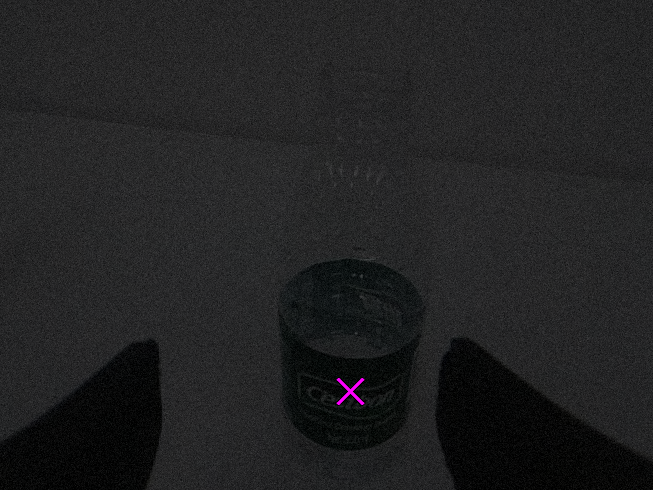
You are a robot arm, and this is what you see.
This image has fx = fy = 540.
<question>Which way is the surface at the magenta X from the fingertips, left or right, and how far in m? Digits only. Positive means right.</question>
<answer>0.022</answer>
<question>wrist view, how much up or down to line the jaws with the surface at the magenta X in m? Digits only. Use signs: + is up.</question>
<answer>-0.064</answer>
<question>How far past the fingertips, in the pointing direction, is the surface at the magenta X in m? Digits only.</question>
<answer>0.066</answer>
